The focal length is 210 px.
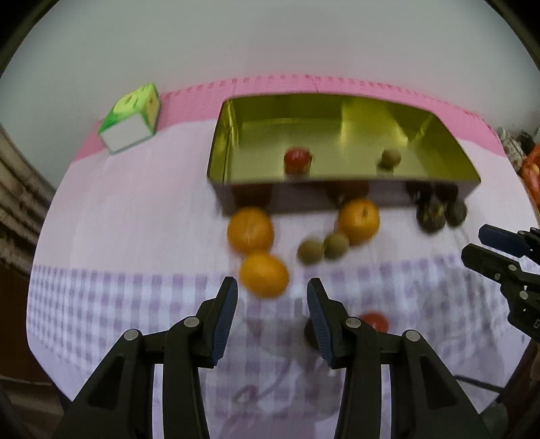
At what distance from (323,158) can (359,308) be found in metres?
0.173

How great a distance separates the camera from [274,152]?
245mm

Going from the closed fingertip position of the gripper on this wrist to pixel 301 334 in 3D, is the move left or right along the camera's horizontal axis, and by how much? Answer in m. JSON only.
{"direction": "right", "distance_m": 0.026}

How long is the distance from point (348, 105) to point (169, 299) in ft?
1.069

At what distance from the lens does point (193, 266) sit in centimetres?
18.8

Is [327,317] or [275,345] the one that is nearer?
[327,317]

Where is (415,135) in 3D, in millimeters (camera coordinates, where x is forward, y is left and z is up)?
(264, -244, 159)

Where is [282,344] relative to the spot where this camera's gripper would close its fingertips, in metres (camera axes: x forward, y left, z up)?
(0.024, -0.010, -0.061)

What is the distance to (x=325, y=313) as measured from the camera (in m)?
0.083

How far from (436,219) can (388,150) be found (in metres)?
0.104

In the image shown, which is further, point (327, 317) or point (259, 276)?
point (259, 276)

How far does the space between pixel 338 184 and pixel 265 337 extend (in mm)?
143

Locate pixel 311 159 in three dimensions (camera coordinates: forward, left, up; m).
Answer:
(0.217, -0.044, 0.077)

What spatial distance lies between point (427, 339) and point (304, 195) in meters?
0.191

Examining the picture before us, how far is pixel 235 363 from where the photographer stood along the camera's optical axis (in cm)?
14.8

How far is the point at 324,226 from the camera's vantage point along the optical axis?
0.661ft

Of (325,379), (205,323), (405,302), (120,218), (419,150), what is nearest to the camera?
(205,323)

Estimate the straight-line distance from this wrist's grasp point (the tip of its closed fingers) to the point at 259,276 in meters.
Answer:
0.023

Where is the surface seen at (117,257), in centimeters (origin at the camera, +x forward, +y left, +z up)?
(19.5, 17.9, -3.3)

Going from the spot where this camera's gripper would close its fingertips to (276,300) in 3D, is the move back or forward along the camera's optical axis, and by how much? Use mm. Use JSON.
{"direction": "forward", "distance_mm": 41}

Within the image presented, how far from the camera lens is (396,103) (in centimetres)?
22.8

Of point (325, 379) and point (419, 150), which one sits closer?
point (325, 379)

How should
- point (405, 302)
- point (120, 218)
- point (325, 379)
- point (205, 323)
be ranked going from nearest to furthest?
point (205, 323), point (325, 379), point (405, 302), point (120, 218)

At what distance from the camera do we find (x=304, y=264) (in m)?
0.185

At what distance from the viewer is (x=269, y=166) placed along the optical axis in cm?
23.5

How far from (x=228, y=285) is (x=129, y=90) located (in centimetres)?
53.6

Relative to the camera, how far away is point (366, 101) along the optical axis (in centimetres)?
23.4
